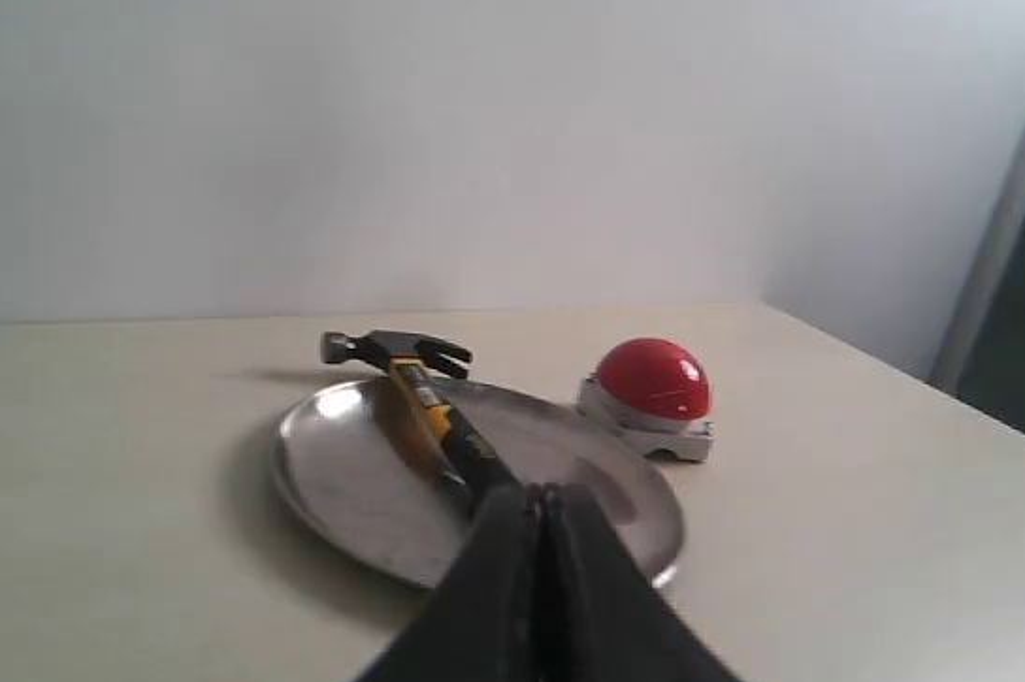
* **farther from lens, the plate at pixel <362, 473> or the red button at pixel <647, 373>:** red button
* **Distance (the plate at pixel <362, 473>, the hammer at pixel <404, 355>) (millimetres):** 91
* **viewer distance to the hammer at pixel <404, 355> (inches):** 23.2
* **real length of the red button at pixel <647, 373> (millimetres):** 82
